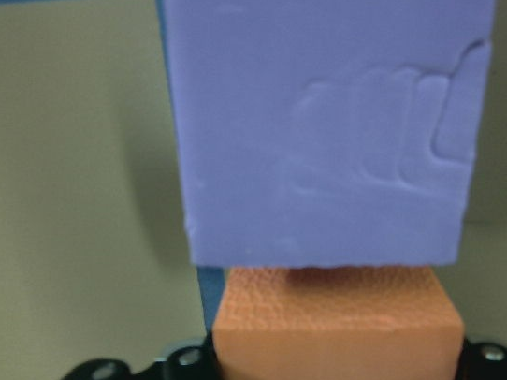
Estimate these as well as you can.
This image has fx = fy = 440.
Q: how much up/down does the arm need to go, in the gripper's frame, to face the purple block at <328, 96> straight on
A: Up 2.9 inches
Q: How far away does the orange block at <339, 348> sit from the point where this was shot?
A: 4.1 inches
Q: What distance is the purple block at <328, 96> from the camera at?
A: 3.3 inches
